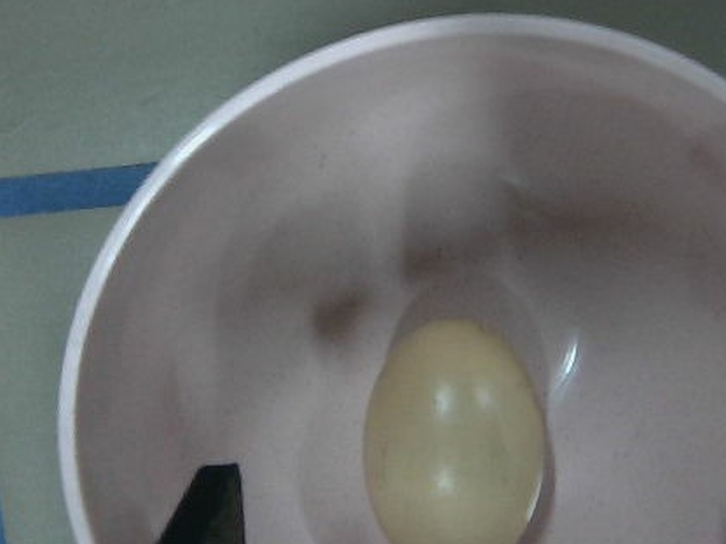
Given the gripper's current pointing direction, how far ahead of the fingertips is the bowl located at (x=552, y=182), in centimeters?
4.2

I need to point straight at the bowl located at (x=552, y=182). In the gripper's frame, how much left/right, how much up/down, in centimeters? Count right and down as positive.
[2.0, -5.6]

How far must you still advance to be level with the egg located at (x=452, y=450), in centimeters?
1.8

